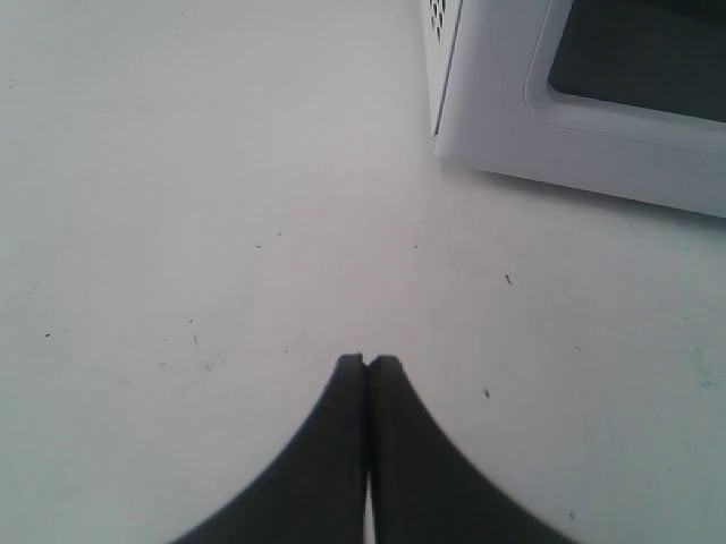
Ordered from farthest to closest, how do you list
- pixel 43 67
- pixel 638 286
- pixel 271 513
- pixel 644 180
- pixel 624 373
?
pixel 43 67
pixel 644 180
pixel 638 286
pixel 624 373
pixel 271 513

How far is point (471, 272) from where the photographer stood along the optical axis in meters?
0.327

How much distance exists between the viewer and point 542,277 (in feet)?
1.080

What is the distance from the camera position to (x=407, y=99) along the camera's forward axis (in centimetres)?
46.2

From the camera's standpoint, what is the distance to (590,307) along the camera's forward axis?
0.315 m

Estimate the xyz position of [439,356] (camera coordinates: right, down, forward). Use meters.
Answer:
(0.040, 0.055, 0.282)

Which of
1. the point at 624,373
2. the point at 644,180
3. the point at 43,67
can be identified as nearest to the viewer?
the point at 624,373

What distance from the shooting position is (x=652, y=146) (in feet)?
1.181

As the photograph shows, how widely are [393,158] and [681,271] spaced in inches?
7.79

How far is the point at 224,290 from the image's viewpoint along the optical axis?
0.304 metres

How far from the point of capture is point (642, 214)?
0.378m

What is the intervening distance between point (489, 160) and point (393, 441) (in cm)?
30.8

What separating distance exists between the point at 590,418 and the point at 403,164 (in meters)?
0.207

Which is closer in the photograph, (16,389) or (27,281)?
(16,389)

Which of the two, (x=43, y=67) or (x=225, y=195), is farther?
(x=43, y=67)

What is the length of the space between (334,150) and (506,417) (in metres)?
0.224

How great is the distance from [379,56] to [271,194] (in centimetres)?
21.9

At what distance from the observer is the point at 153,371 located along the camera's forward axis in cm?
26.6

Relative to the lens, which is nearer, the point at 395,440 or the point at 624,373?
the point at 395,440

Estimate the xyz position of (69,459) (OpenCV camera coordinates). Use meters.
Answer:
(-0.121, 0.088, 0.233)

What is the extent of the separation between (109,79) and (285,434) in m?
0.338

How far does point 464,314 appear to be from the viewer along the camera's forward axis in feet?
0.997

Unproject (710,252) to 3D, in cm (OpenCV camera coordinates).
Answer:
(22.1, 0.3, 35.7)
